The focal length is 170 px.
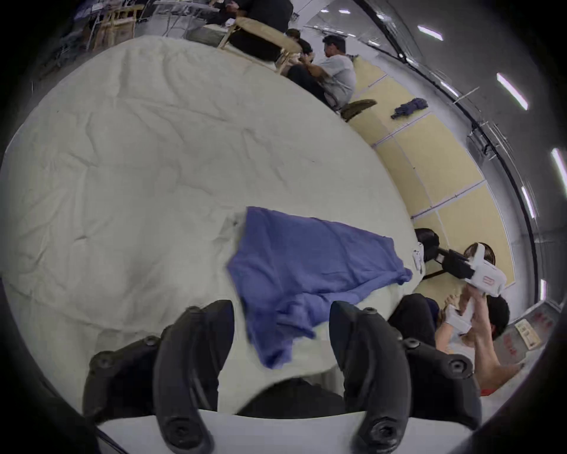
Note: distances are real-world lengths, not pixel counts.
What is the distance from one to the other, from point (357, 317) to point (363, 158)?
911 mm

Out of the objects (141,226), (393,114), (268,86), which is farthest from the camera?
(393,114)

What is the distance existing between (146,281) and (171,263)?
3.3 cm

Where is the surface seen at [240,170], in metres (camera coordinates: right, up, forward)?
(-0.069, 0.092, 0.250)

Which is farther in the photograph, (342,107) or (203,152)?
(342,107)

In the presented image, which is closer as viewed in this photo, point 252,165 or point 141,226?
point 141,226

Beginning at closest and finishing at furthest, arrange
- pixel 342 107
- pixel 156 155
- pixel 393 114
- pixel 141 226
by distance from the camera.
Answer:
pixel 141 226 → pixel 156 155 → pixel 342 107 → pixel 393 114

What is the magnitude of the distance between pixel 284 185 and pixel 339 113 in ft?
4.798

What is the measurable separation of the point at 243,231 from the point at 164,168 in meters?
0.137

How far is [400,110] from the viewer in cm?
137.0

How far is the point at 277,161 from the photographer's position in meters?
0.316

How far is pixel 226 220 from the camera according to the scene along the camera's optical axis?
0.673ft

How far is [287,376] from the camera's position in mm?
162

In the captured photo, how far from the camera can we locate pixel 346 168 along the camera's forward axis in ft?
1.781

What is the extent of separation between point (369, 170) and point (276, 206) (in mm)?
724

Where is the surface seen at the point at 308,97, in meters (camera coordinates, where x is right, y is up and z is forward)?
(0.131, 0.702, 0.721)

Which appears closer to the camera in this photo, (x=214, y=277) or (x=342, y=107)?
(x=214, y=277)

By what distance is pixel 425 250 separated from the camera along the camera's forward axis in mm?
1068

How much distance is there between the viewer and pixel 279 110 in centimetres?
42.9

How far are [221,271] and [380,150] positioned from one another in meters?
2.150

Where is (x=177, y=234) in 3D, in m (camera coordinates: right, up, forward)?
(-0.117, -0.007, 0.161)

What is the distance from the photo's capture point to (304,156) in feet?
1.288

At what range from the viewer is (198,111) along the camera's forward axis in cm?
24.0
